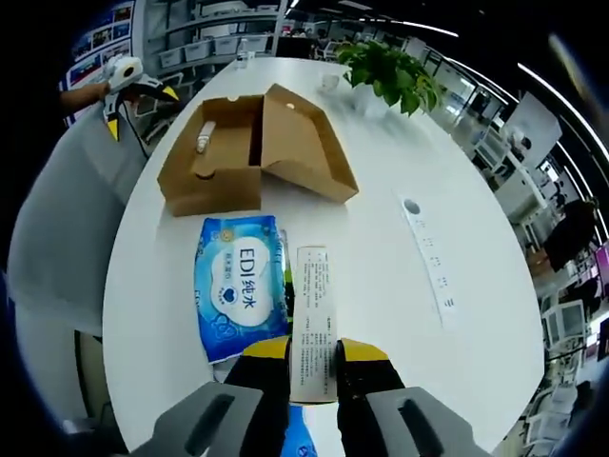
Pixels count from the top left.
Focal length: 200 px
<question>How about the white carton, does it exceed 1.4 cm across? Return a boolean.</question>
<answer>true</answer>
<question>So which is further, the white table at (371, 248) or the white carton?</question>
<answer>the white table</answer>
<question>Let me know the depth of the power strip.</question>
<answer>approx. 34.1 cm</answer>
